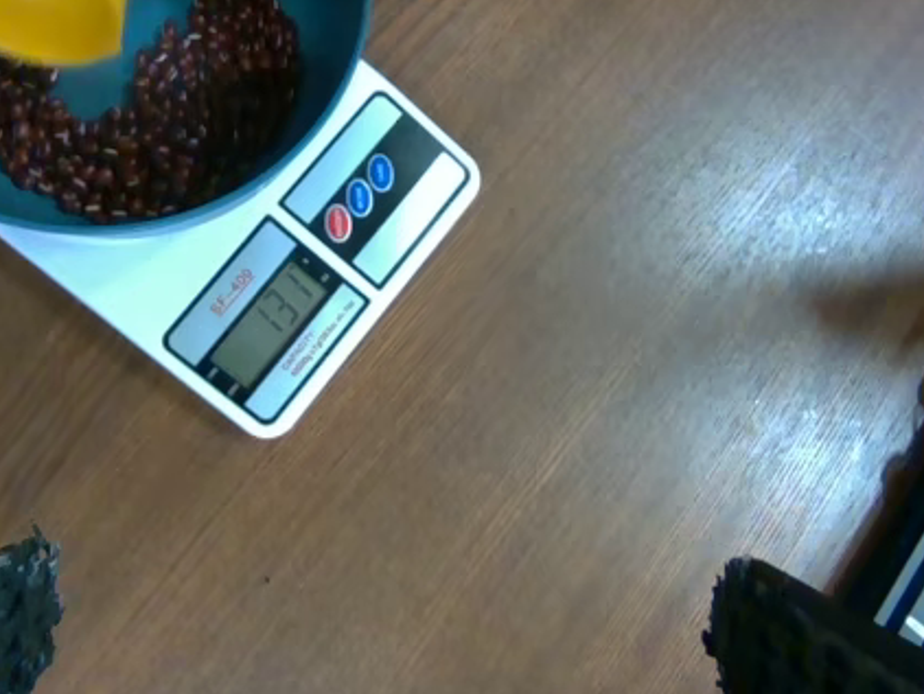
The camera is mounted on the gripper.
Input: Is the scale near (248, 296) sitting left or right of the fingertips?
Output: Left
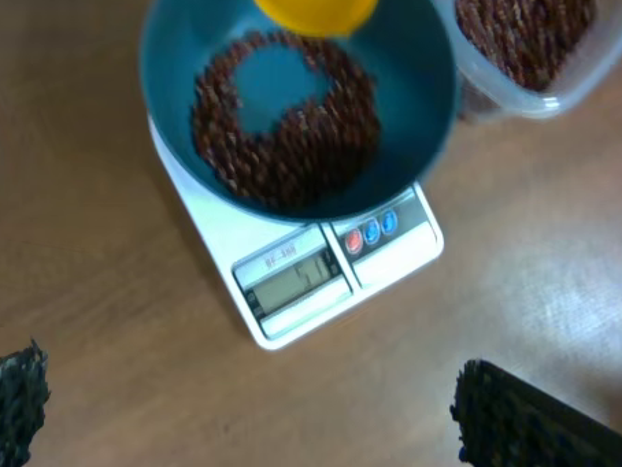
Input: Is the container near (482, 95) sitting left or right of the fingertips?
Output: Right
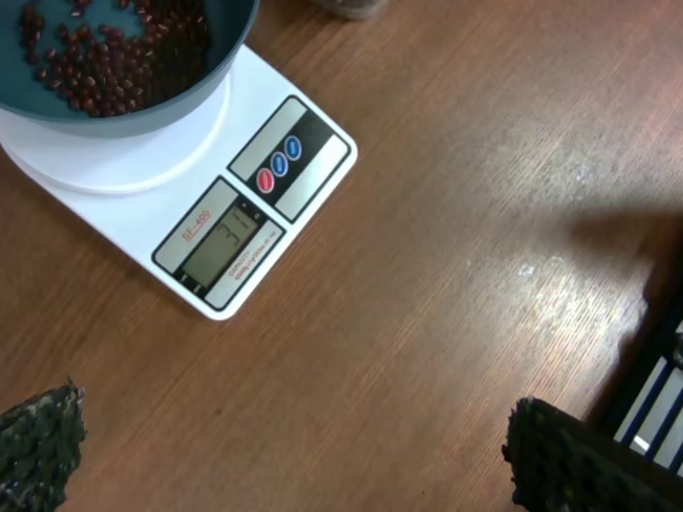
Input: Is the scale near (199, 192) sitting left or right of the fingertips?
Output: Left
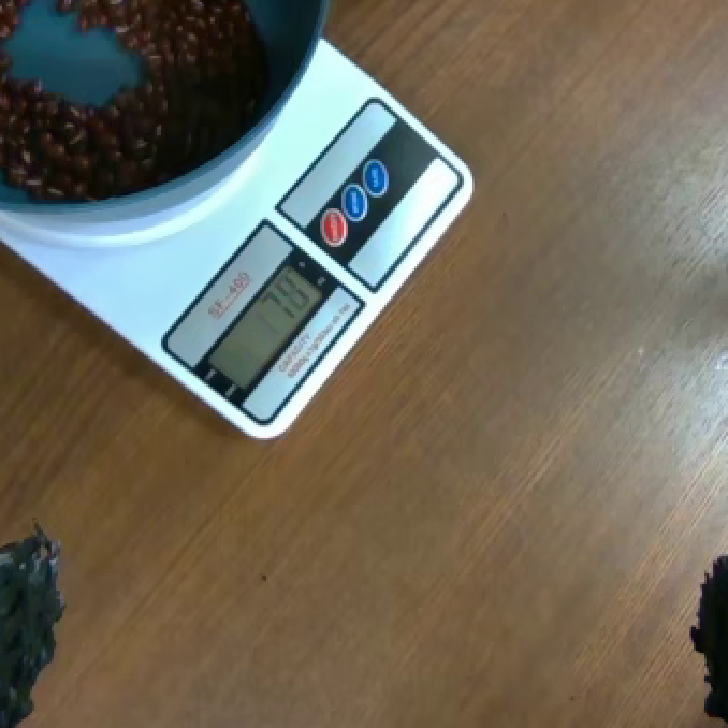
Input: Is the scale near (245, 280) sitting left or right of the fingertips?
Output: Left
